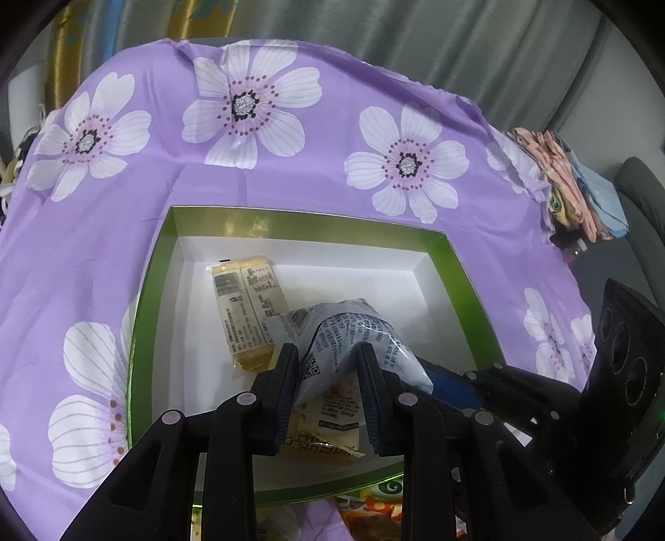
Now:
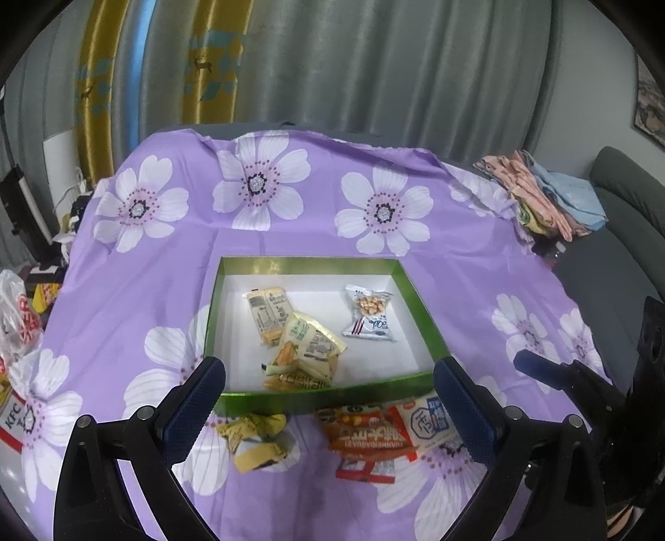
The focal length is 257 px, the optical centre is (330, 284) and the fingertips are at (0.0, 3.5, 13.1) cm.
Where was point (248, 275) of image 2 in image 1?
[216, 237]
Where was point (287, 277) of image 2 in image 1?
[277, 243]
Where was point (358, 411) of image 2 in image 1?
[395, 492]
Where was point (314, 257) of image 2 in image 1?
[317, 214]
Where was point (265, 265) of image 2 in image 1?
[245, 222]
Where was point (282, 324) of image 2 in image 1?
[268, 336]
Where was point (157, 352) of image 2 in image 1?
[78, 368]
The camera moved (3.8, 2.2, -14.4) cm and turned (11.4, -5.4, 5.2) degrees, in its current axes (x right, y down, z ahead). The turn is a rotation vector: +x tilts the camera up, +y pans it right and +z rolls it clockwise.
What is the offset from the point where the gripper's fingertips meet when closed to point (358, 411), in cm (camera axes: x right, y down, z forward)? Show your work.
Match in image 1: (395, 492)
Lens distortion: too large to triangulate
Depth ~ 23.2 cm
Right of the camera ~ 2.8 cm
Down from the camera ~ 12.7 cm
From the fingertips = (right, down, depth) - fingertips = (2.8, 12.7, 23.2) - (0.0, 3.5, 13.1) = (2.8, 9.2, 10.1) cm
Would closing now pinch that exact spot? no
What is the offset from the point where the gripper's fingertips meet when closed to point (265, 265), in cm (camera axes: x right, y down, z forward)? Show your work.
Match in image 1: (245, 222)
Lens distortion: too large to triangulate
Depth ~ 35.6 cm
Right of the camera ~ -9.2 cm
Down from the camera ~ -2.6 cm
From the fingertips = (right, down, depth) - fingertips = (-9.2, -2.6, 35.6) - (0.0, 3.5, 13.1) = (-9.2, -6.1, 22.5) cm
Would closing now pinch that exact spot? no
